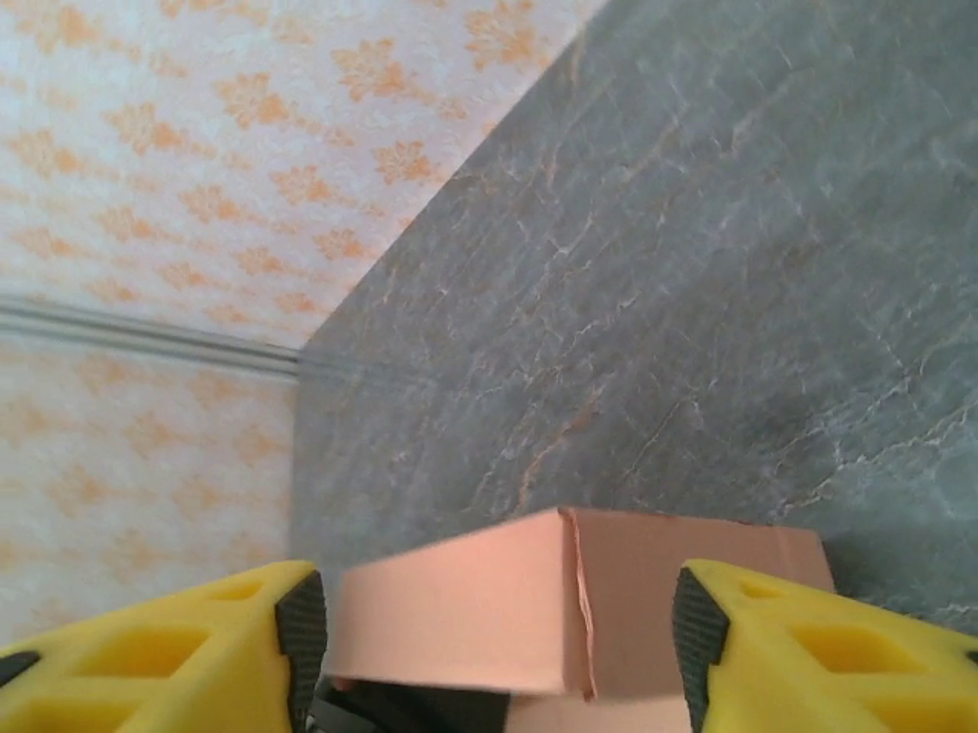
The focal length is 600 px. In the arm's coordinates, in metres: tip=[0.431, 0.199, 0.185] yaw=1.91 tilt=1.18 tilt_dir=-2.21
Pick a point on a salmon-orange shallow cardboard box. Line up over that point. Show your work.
Salmon-orange shallow cardboard box: at (544, 607)
Spot straight below the gripper: (926, 606)
Error right in the picture ≈ -0.029 m
Error up in the picture ≈ -0.002 m
Picture right, in the arm's axes = (cos(yaw), sin(yaw)) = (cos(1.91), sin(1.91)) = (-0.333, 0.943)
Picture up, in the arm's axes = (-sin(yaw), cos(yaw)) = (-0.943, -0.333)
Move = error right × picture right + error up × picture up = -0.029 × (-0.333, 0.943) + (-0.002) × (-0.943, -0.333) = (0.012, -0.027) m
Target = tip + move = (0.431, 0.199) + (0.012, -0.027) = (0.443, 0.172) m
Distance to move = √(0.012² + (-0.027)²) = 0.030 m
Lined up already (within 0.02 m)? 0.030 ≥ 0.02, so no
